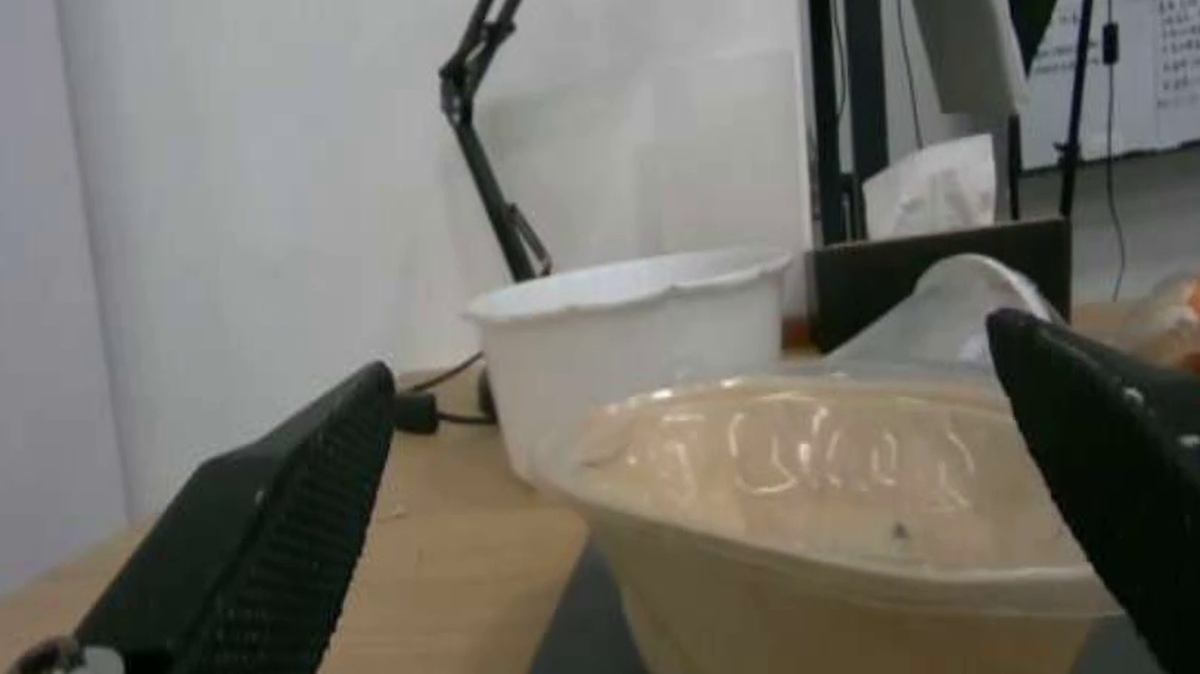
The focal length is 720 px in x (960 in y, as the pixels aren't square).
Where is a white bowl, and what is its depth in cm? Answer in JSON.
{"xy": [634, 341], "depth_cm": 39.7}
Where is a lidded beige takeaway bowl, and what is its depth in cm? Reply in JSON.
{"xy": [833, 586], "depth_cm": 16.2}
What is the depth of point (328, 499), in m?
0.10
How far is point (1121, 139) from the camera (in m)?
2.29
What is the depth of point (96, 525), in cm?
85.6
